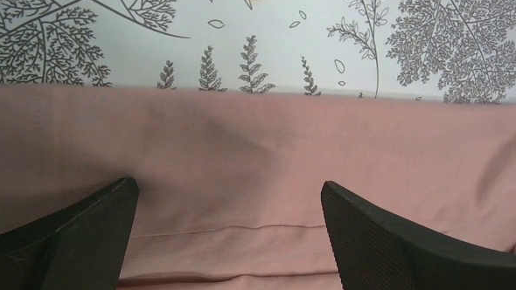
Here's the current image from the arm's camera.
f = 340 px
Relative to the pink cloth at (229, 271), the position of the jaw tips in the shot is higher.
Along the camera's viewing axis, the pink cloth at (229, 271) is 188 mm out.
